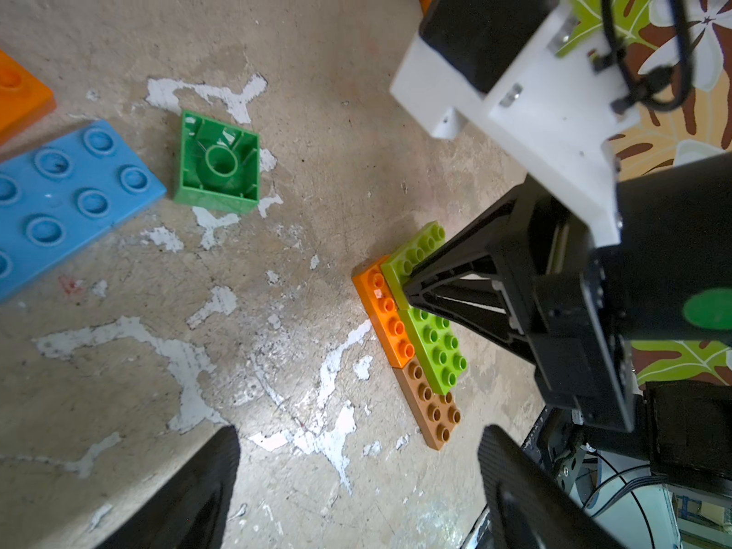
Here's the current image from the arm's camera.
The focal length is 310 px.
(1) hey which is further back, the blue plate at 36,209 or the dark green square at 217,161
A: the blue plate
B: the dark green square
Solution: B
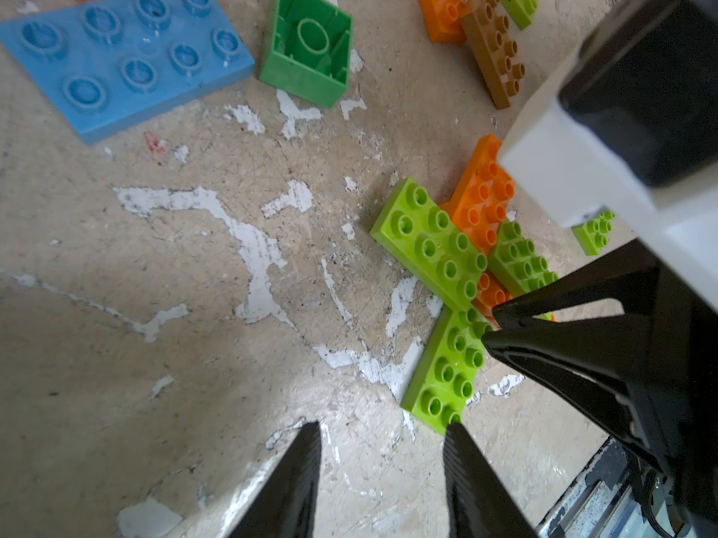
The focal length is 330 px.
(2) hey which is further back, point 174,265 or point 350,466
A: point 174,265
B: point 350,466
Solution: B
